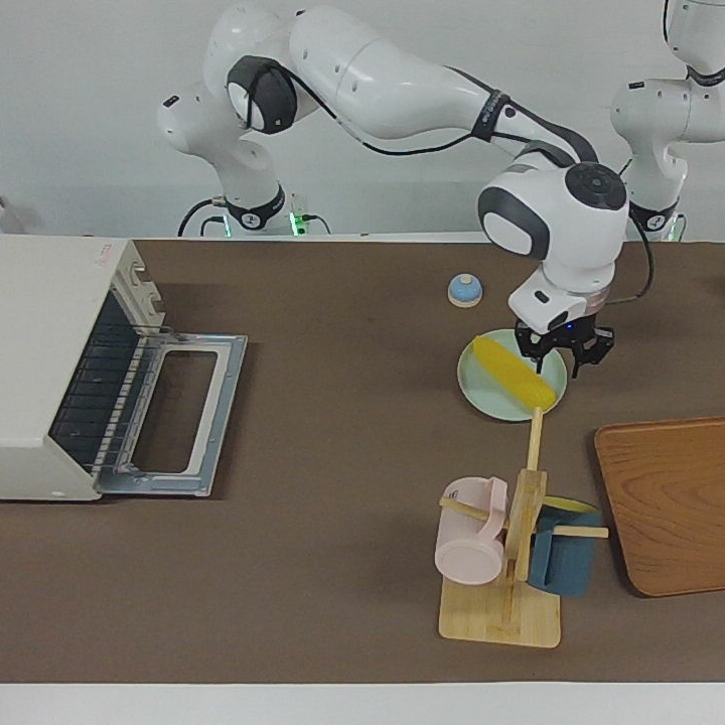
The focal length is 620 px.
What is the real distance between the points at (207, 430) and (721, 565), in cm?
77.8
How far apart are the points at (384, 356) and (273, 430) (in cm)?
22.3
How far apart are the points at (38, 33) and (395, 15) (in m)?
0.85
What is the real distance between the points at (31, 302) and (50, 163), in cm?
115.9
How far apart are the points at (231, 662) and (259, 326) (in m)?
0.55
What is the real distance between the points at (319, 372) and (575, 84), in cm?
110.4
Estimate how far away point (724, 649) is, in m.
0.81
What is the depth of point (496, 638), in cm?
80.8
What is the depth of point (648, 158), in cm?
119.0
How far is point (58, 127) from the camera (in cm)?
168.1
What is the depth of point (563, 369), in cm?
106.3
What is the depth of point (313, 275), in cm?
118.9
